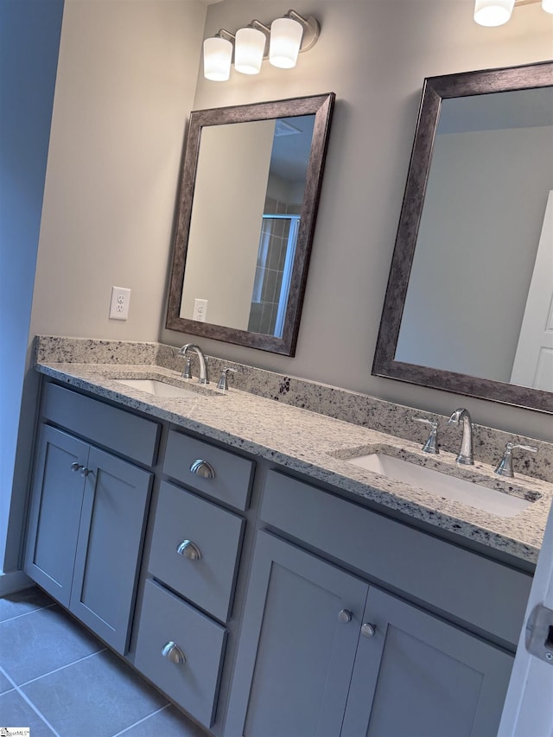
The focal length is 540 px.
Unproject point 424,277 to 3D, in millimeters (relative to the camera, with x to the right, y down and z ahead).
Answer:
(421, -258, 1541)

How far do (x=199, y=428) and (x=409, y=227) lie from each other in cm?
82

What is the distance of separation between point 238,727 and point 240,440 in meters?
0.67

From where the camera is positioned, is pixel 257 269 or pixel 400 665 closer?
pixel 400 665

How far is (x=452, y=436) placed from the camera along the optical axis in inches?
57.8

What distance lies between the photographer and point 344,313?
172 centimetres

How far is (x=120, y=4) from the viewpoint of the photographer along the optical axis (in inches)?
72.2

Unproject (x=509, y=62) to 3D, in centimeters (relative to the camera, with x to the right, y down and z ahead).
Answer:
(60, -79, 141)

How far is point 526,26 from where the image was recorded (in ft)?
4.53

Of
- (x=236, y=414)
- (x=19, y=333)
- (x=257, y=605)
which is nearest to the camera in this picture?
(x=257, y=605)

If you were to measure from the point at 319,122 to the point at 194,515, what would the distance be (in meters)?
1.27

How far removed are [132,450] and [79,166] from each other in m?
1.00

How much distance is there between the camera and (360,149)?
5.54ft

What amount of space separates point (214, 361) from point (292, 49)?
1.08 metres

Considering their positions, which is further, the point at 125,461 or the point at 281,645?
the point at 125,461

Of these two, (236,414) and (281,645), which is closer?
(281,645)

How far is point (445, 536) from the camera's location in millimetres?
976

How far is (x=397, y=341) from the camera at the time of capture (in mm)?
1586

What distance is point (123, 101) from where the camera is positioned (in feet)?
6.29

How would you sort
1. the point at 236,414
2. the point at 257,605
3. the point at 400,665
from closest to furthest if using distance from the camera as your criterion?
the point at 400,665 < the point at 257,605 < the point at 236,414

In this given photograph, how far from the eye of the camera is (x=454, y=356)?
1478mm

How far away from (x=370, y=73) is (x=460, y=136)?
0.40 meters

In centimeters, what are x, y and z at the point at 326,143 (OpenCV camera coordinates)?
(16, -72, 175)
